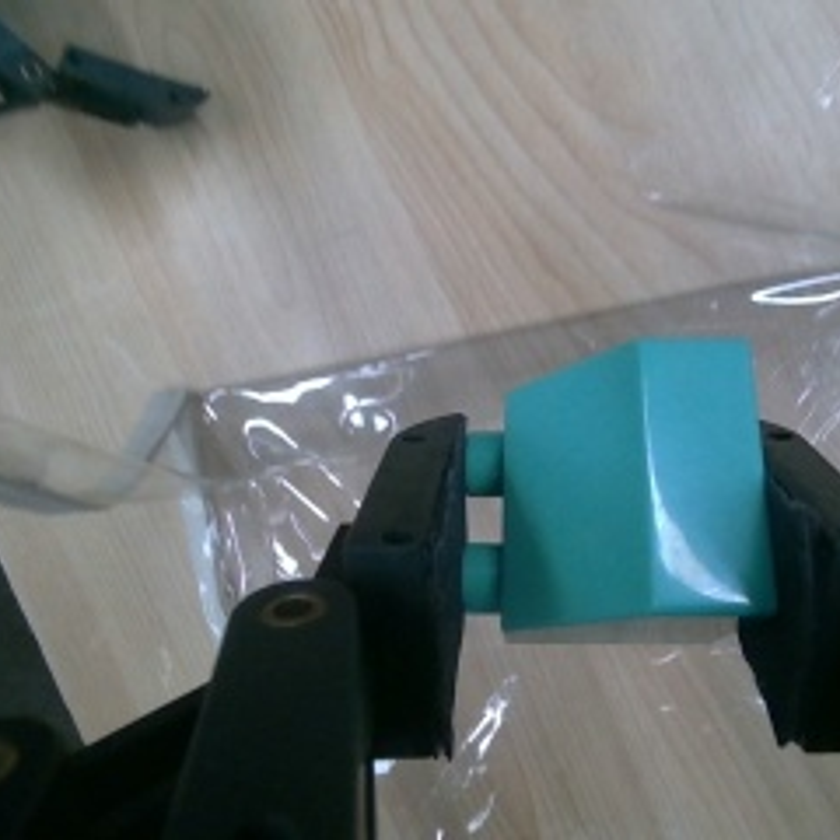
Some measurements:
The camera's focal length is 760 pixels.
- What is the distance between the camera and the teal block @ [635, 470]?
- Around 8.4 centimetres.
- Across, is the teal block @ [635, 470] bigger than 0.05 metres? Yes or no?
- no
